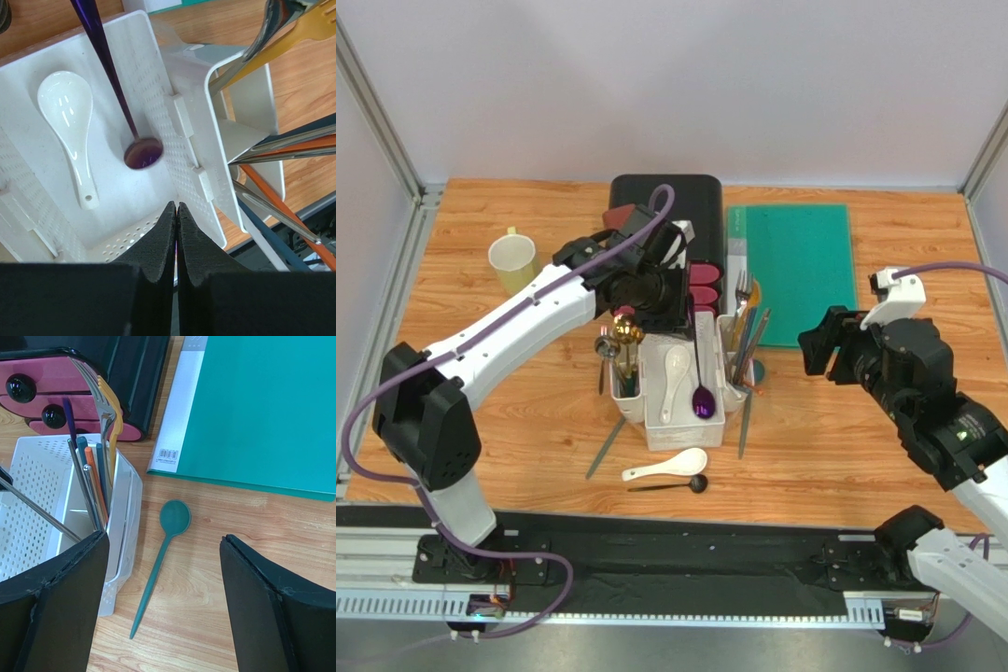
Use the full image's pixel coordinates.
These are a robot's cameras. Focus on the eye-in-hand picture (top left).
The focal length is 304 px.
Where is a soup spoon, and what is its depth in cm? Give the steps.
Position in the image: (68, 112)
Endpoints: (58, 72), (92, 208)
Apparent size = √((92 - 58)² + (208 - 72)²) = 140 px
Physical size ≈ 13.2 cm
Distance from the camera = focal length × physical size / apparent size = 304 × 13.2 / 140 = 28.7 cm
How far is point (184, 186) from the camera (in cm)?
29.8
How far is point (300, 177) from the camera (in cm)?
43.9
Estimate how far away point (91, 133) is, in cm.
28.0
